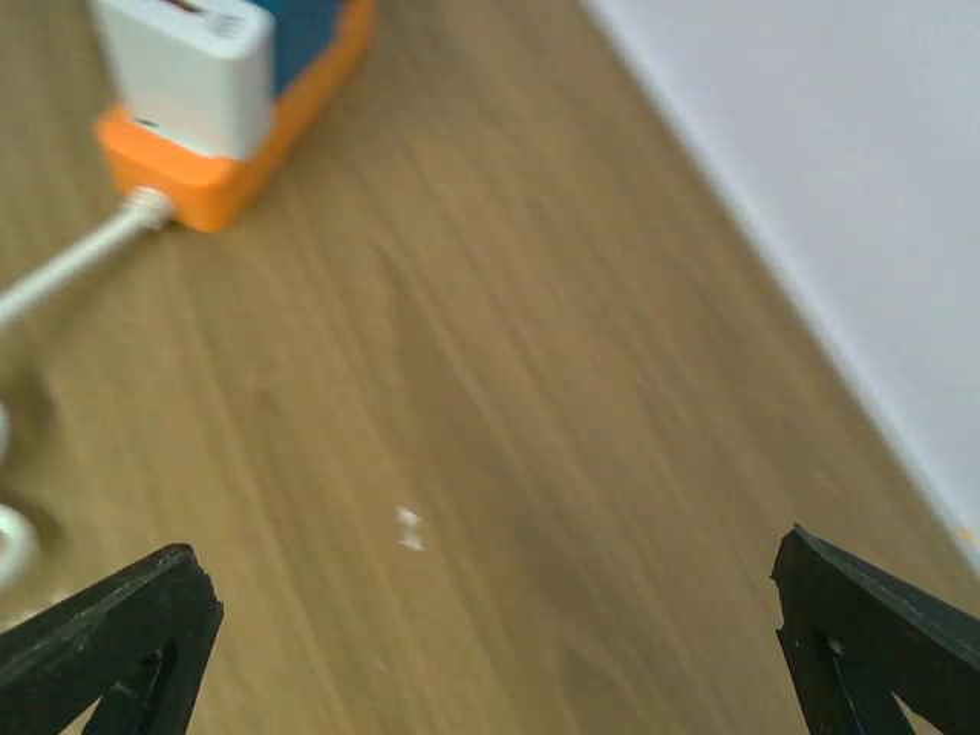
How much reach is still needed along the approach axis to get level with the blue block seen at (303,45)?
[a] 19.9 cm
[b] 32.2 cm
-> a
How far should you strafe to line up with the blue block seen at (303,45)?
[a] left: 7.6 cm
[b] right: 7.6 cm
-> a
